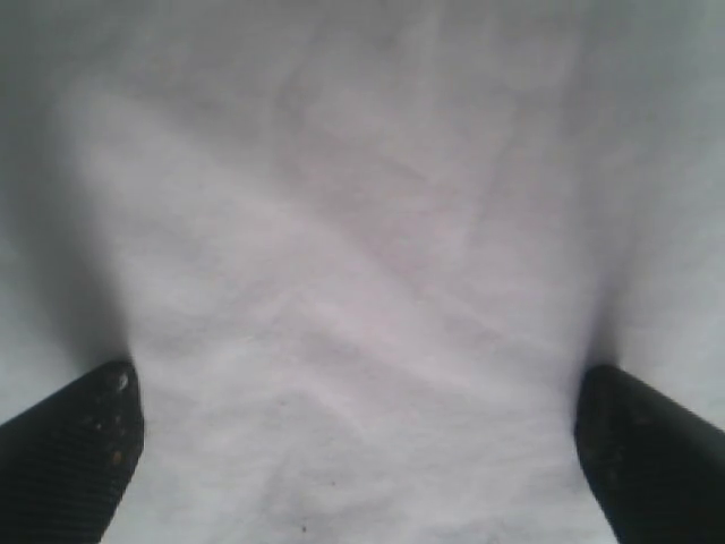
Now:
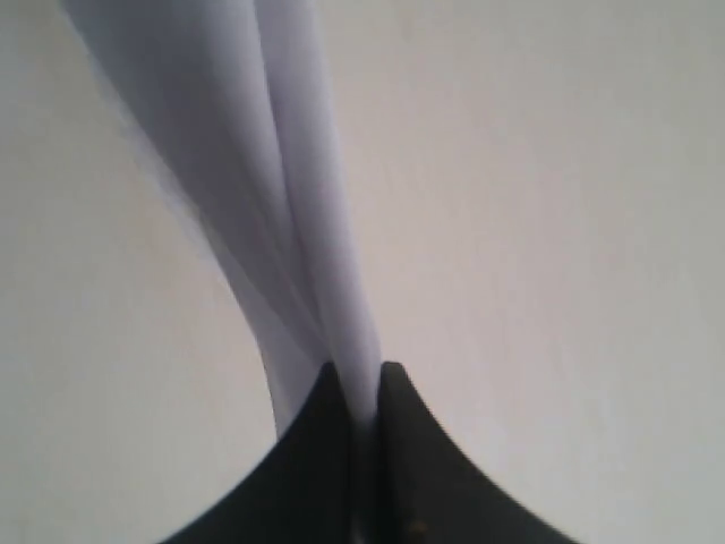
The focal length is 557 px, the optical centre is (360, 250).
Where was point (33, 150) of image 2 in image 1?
out of view
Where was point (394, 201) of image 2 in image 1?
[349, 360]
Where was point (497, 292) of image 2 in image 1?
out of view
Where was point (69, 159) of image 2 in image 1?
out of view
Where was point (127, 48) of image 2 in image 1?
out of view
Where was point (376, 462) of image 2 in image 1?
on the gripper
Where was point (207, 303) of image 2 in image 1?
out of view
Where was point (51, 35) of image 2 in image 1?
out of view
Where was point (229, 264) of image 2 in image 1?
out of view
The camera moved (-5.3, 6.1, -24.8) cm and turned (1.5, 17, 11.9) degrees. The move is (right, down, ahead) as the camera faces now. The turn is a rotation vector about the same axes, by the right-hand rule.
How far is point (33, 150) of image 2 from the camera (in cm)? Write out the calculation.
Match in image 1: out of view, so can't triangulate
Depth ≈ 29.1 cm
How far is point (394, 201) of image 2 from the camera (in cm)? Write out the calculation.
Match in image 1: (349, 360)
Lens distortion: small
With the camera's turn undone = (349, 360) rotated by (-1.5, -17, -11.9) degrees = (205, 398)
Parallax in y = 398 - 201 = 197 px
Pixels from centre = 398 - 250 = 148 px
Depth = (focal length · move down - pixels from centre · move ahead) / parallax = (557 · 6.1 - 148 · (-24.8)) / 197 = (3397.7 - (-3670.4)) / 197 = 7068.1 / 197 = 35.9 cm
